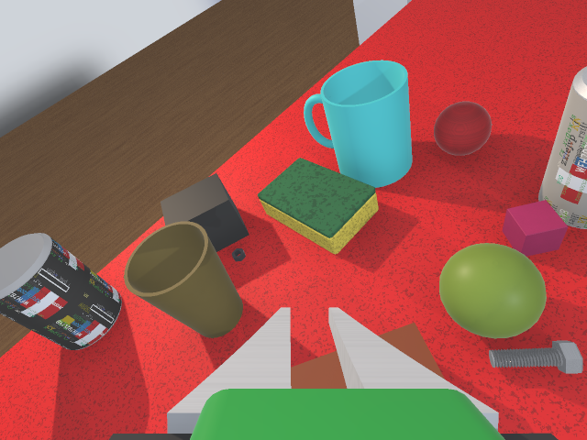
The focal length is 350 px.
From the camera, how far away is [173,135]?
2597mm

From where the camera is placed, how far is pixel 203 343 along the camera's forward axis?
0.33 meters

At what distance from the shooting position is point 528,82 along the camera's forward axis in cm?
44.5

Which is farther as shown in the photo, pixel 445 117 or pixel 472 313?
pixel 445 117

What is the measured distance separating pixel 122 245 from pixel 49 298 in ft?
5.74

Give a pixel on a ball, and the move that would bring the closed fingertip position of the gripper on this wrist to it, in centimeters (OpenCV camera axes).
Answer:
(492,291), offset (11.9, 0.0, 5.4)

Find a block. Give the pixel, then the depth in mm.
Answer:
(534,228), 276 mm

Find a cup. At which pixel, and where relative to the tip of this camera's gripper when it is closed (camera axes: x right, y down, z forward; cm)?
[195,293], offset (-8.3, 1.1, 10.0)

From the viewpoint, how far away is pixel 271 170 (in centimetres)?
47.6

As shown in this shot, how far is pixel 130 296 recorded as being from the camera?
395mm

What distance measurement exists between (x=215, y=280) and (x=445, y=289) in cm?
17.4

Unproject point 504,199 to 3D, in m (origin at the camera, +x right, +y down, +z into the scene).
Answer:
(0.204, -0.020, 0.339)

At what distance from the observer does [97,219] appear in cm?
214.1

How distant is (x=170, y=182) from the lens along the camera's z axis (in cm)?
218.2

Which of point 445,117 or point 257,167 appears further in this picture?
point 257,167

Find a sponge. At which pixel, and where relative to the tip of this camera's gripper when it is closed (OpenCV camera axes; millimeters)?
[319, 203], offset (19, -62, 191)

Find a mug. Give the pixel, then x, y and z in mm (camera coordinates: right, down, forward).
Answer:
[367, 126], at (72, -90, 340)

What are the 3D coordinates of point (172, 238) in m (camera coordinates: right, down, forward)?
(-0.106, 0.017, 0.308)

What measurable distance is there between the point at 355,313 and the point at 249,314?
0.10 meters

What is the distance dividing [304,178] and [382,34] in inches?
16.93

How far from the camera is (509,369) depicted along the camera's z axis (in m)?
0.24

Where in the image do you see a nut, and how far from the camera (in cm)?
(237,253), 38.8 cm

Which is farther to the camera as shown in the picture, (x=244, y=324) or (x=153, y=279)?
(x=244, y=324)
